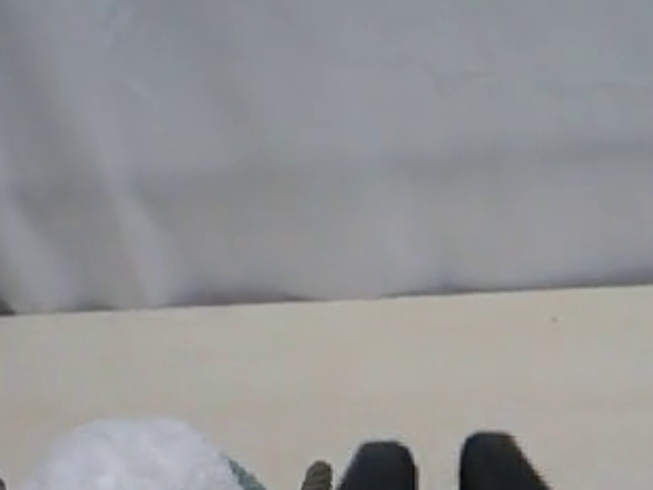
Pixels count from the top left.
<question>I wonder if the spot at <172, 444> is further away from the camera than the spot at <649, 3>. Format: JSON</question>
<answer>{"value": false}</answer>
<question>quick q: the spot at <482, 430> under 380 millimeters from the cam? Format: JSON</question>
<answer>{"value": false}</answer>
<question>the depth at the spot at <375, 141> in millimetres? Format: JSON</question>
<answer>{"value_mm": 780}</answer>
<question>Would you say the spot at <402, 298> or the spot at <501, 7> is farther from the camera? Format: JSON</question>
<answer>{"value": "spot at <402, 298>"}</answer>
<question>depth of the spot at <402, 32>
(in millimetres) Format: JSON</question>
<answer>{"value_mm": 728}</answer>
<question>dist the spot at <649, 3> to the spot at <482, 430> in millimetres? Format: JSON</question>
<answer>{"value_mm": 306}</answer>
